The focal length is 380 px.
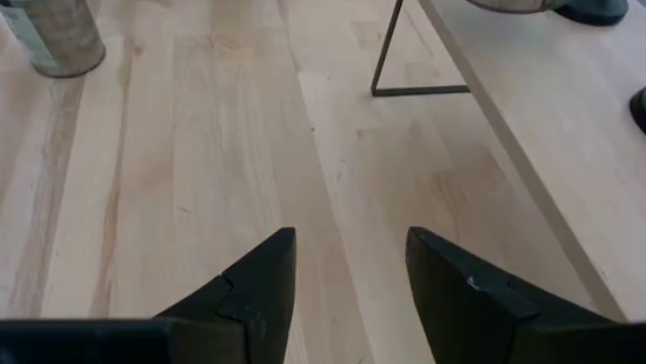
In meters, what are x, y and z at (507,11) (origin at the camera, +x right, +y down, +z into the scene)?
(0.130, -0.120, 0.272)

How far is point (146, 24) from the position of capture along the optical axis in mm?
480

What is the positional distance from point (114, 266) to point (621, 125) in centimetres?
37.5

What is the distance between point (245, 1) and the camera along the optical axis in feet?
1.75

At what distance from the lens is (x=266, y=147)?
38.8 cm

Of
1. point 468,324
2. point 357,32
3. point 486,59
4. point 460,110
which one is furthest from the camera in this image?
point 357,32

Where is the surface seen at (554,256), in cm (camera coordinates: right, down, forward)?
(21.1, 6.8, 35.5)

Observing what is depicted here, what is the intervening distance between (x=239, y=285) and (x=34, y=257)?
31.4 centimetres

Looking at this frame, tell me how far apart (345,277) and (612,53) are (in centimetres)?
26.7

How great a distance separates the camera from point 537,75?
26.6 centimetres

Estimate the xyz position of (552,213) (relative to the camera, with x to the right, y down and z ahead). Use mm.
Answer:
(121, 17, 205)

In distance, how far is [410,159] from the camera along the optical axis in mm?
402

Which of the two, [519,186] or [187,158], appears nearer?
[187,158]

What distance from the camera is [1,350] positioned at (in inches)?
1.40

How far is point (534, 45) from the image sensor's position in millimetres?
287

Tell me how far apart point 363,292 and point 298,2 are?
423 millimetres

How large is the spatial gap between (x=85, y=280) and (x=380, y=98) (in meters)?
0.34

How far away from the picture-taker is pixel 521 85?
258 mm

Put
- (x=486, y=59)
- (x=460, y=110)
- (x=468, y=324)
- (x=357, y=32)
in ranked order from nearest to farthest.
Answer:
(x=468, y=324)
(x=486, y=59)
(x=460, y=110)
(x=357, y=32)

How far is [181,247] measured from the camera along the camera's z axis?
1.041 ft

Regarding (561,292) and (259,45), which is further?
(259,45)

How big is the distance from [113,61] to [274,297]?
456 mm

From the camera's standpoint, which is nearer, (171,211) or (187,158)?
(171,211)
